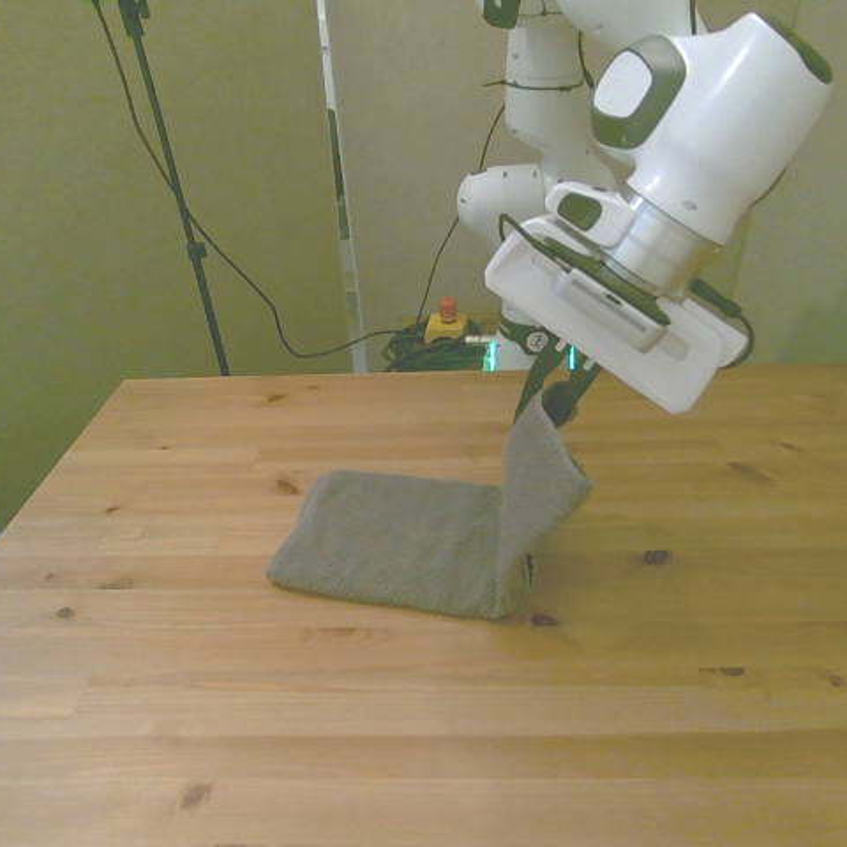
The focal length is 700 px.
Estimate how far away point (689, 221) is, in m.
0.483
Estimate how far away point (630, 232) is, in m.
0.501
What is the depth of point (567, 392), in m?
0.592
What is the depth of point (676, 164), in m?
0.480
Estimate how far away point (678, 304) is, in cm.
53.0
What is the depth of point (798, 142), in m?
0.458
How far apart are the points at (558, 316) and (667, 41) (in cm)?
21.5
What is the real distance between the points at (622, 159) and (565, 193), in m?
0.074
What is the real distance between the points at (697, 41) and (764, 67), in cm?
8.2
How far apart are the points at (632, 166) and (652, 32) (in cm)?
19.4
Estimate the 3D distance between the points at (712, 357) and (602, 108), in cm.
21.1
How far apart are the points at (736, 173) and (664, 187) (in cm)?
4.7
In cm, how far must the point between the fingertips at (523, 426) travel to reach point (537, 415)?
2.5
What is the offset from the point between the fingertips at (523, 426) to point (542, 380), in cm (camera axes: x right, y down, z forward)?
1.2, -3.9, -3.4
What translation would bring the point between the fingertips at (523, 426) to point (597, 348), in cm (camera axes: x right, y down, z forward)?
5.1, -6.3, -6.8
